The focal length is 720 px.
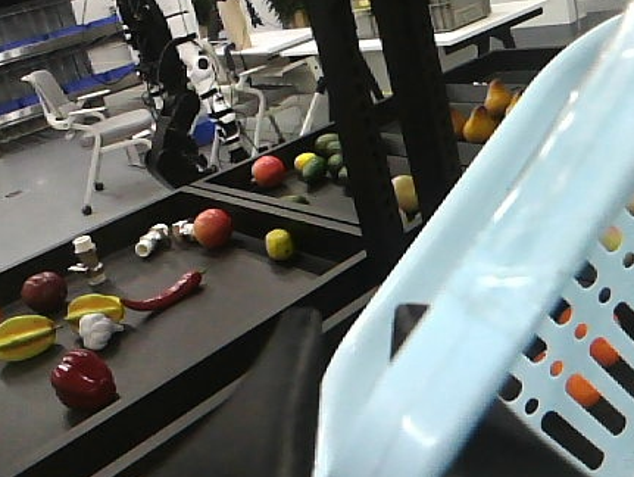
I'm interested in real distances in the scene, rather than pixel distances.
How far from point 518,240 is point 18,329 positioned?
125.3 centimetres

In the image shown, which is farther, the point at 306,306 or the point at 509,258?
the point at 306,306

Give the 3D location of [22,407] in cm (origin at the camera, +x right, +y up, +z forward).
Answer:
(-42.1, -24.0, 111.4)

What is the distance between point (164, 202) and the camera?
1.634m

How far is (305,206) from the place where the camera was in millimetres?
1362

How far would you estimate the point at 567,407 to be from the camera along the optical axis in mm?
321

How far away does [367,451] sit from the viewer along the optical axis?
0.282ft

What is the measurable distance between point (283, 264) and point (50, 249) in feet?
1.605

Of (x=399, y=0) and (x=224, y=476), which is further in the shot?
(x=399, y=0)

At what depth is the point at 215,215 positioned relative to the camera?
57.27 inches

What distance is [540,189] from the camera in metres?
0.101

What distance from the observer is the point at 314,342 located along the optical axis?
104 mm

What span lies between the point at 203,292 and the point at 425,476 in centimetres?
124.6

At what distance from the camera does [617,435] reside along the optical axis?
1.001 feet

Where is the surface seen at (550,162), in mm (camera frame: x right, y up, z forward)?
(34, 11, 102)

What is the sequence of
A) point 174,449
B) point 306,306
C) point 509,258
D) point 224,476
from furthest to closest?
point 306,306 > point 174,449 > point 509,258 > point 224,476

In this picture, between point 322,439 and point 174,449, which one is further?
point 174,449

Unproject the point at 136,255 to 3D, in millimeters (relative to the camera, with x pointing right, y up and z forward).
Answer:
(-372, -33, 1549)

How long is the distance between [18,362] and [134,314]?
191mm

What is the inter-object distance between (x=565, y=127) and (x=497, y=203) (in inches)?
5.68

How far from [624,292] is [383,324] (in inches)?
5.42

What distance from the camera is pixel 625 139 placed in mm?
96

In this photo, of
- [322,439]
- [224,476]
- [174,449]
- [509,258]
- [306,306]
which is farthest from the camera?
[306,306]
